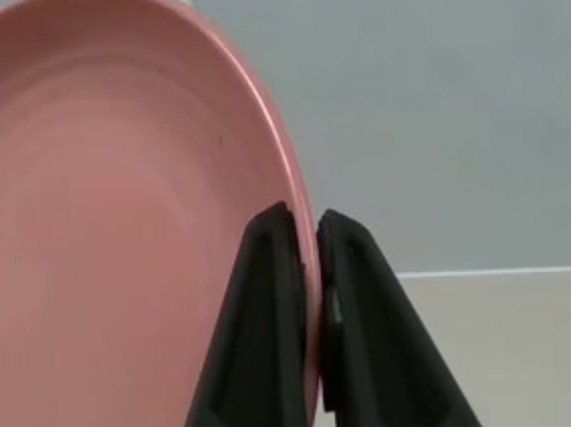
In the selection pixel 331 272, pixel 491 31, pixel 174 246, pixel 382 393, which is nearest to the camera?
pixel 382 393

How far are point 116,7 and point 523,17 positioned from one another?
0.52 m

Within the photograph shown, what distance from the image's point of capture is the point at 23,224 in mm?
169

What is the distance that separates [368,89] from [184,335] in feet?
1.82

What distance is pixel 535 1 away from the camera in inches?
23.09

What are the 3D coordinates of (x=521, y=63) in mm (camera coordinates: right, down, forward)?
(212, -136, 614)

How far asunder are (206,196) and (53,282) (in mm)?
50

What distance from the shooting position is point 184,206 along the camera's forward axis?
0.485ft

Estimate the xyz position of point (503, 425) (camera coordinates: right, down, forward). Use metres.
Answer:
(0.166, 0.165, 0.504)

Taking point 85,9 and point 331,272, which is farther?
point 85,9

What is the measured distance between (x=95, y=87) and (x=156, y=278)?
0.168 ft

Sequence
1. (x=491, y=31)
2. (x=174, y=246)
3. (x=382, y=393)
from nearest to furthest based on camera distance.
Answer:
(x=382, y=393) < (x=174, y=246) < (x=491, y=31)

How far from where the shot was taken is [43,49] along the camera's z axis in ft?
0.54

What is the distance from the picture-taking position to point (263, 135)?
127 mm

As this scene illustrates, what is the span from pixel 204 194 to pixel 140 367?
0.138ft

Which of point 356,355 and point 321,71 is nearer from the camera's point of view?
point 356,355

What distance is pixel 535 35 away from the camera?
23.61 inches

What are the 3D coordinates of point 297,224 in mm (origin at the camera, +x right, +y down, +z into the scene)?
(2, 2, 114)

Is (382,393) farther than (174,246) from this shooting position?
No

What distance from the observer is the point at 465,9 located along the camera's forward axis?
60.5cm

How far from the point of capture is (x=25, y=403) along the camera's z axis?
0.516ft

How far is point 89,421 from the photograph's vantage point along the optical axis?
14.8 centimetres

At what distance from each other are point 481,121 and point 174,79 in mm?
547
